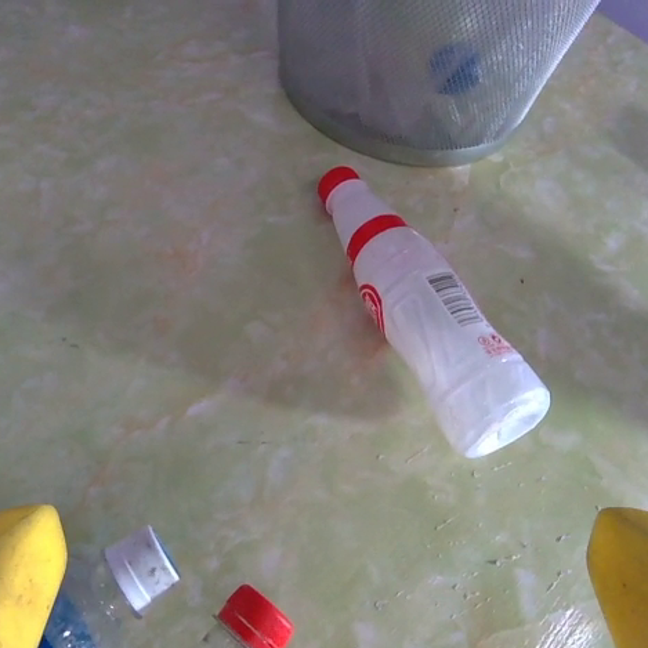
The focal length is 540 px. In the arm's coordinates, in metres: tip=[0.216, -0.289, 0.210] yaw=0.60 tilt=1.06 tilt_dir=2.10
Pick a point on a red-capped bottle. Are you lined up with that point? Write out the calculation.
Red-capped bottle: pixel (437, 325)
Going straight down, the gripper lands at: (270, 600)
Offset right in the picture ~ 0.076 m
Offset up in the picture ~ 0.129 m
Picture right, in the arm's axes = (cos(yaw), sin(yaw)) = (cos(0.60), sin(0.60)) = (0.825, 0.565)
Picture up, in the arm's axes = (-sin(yaw), cos(yaw)) = (-0.565, 0.825)
Move = offset right * picture right + offset up * picture up = 0.076 * (0.825, 0.565) + 0.129 * (-0.565, 0.825) = (-0.010, 0.149) m
Target = tip + move = (0.216, -0.289) + (-0.010, 0.149) = (0.206, -0.140) m
Distance to move = sqrt((-0.010)**2 + 0.149**2) = 0.149 m
Lined up (within 0.02 m)? 0.149 >= 0.02, so no
